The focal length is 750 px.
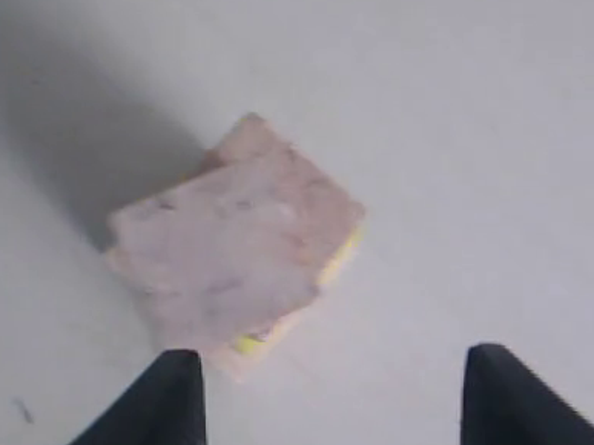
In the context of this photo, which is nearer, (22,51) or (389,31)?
(22,51)

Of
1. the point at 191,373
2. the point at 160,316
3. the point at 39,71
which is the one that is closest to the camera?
the point at 191,373

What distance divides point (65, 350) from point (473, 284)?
219 millimetres

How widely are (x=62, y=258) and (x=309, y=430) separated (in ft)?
0.509

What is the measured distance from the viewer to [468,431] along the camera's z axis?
11.4 centimetres

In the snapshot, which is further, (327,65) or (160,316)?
(327,65)

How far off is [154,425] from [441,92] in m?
0.370

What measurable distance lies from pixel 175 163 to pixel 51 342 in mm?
110

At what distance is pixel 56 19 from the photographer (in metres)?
0.409

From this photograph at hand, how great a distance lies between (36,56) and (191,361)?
1.101ft

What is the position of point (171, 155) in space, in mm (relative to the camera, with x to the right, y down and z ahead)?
(-67, -36, 408)

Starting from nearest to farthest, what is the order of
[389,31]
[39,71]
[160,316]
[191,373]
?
[191,373] → [160,316] → [39,71] → [389,31]

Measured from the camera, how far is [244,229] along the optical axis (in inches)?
7.01

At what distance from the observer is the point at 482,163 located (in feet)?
1.419

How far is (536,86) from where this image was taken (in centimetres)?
44.4

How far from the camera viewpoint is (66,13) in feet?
1.345

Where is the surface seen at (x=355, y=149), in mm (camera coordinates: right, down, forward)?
(33, -41, 422)

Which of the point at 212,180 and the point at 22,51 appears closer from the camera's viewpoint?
the point at 212,180

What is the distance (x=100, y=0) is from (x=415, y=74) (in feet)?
0.590

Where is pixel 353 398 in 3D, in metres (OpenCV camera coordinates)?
(0.030, 0.093, 0.405)

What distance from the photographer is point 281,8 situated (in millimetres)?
427

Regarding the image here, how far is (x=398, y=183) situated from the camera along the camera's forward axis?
42.4cm

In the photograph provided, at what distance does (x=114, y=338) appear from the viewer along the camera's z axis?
0.392 m
